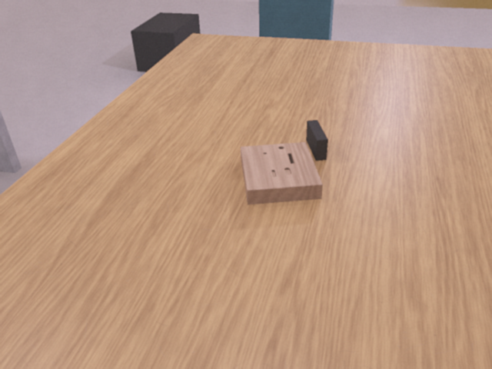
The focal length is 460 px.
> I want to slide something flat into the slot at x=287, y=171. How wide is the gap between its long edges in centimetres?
0.7 cm
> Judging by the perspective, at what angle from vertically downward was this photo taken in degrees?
55°
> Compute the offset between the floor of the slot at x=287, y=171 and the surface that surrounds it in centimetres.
0.3 cm
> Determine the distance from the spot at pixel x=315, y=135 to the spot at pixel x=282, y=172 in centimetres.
8.6 cm
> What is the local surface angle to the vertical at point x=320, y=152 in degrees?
0°
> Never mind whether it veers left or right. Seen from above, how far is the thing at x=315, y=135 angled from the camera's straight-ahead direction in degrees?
5°
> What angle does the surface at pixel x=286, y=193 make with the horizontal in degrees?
90°
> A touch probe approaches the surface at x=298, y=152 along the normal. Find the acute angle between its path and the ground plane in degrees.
90°
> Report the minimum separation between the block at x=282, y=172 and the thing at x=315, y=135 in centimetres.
1.0 cm
